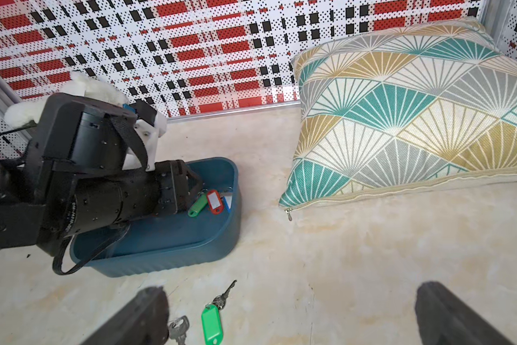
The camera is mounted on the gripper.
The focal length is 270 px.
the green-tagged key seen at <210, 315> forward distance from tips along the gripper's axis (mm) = 163
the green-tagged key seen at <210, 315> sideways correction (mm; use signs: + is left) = +105
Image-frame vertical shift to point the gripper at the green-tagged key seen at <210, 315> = down
